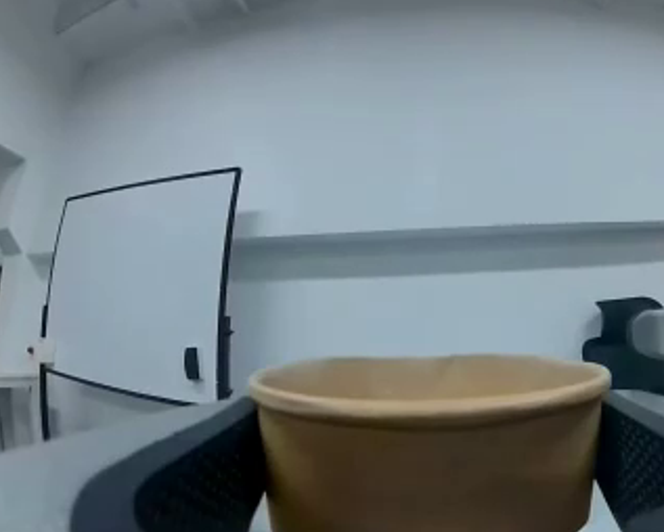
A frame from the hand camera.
Prompt: From where this photo was taken, how far away is the point at (489, 76)?
Response: 1.24 meters.

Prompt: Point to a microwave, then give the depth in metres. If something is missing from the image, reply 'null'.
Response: null

Prompt: Let me check the distance from the point at (413, 59) to the point at (574, 40).
Response: 0.94 meters.

Prompt: Looking at this photo, what's the depth of the container at (430, 455)? If something is missing from the image, reply 'null'.
Response: 0.05 meters.

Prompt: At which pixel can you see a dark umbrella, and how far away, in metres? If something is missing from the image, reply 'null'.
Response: null

